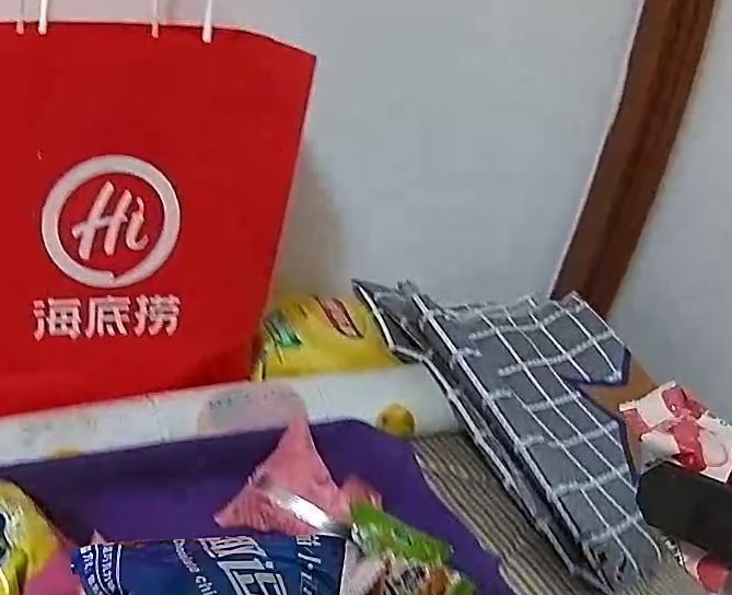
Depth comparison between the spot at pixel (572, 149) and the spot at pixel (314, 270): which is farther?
The farther one is the spot at pixel (572, 149).
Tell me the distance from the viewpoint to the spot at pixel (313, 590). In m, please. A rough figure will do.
The camera is 0.11 m from the spot at pixel (313, 590).
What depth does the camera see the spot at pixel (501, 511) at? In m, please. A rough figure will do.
0.48 m from the camera.
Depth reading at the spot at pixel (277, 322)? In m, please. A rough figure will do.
It's roughly 0.54 m from the lens.
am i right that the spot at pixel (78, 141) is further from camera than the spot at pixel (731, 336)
no
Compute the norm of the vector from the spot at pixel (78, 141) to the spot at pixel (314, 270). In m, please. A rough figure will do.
About 0.30 m.
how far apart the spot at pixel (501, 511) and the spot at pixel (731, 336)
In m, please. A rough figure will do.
Around 0.37 m, point to point.
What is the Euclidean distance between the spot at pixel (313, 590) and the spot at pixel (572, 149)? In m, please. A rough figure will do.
It comes to 0.70 m.
